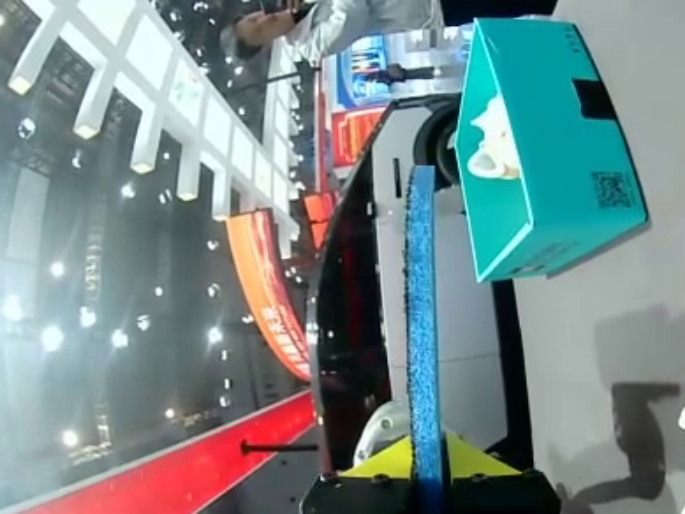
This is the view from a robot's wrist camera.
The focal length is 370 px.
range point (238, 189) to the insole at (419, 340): 25 ft
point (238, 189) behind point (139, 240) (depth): 6 ft
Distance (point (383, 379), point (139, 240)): 16 ft
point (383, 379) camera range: 8 ft
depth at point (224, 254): 23 ft
